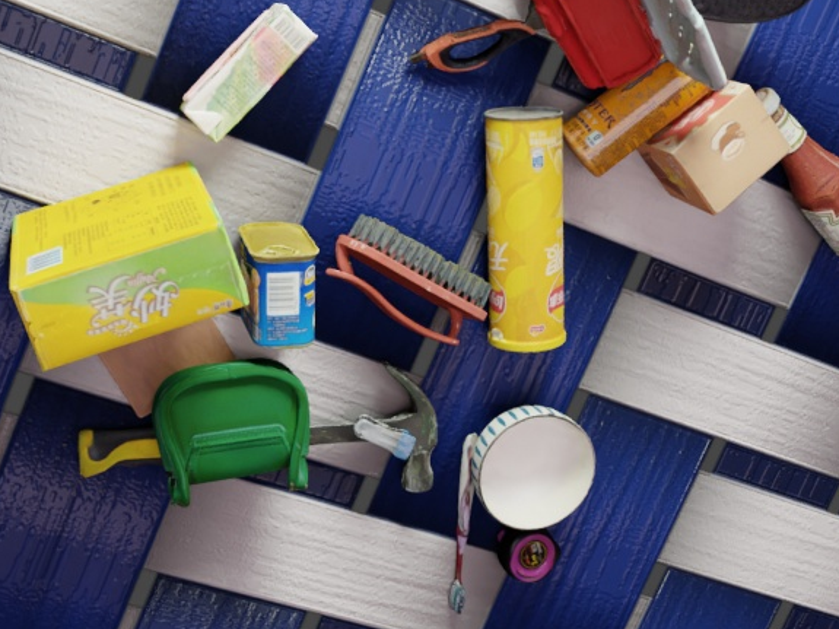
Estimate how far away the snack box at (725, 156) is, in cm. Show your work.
Edge pixels: (665, 190), (769, 111)
Real size across the line of sight ≈ 11.8 cm
Size in pixels = √((769 - 665)² + (190 - 111)²) = 131 px
Focal length ≈ 1340 px
Distance = focal length × real size / size in pixels = 1340 × 11.8 / 131 = 120.7 cm
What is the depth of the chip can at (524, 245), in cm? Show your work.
Edge pixels: (523, 107), (528, 352)
Real size across the line of sight ≈ 21.9 cm
Size in pixels = √((528 - 523)² + (352 - 107)²) = 245 px
Distance = focal length × real size / size in pixels = 1340 × 21.9 / 245 = 119.8 cm
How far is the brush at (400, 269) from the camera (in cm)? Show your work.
Edge pixels: (338, 237), (484, 321)
Real size across the line of sight ≈ 14.9 cm
Size in pixels = √((484 - 338)² + (321 - 237)²) = 168 px
Distance = focal length × real size / size in pixels = 1340 × 14.9 / 168 = 118.8 cm
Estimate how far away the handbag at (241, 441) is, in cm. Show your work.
Edge pixels: (154, 432), (311, 432)
Real size across the line of sight ≈ 13.3 cm
Size in pixels = 311 - 154 = 157 px
Distance = focal length × real size / size in pixels = 1340 × 13.3 / 157 = 113.5 cm
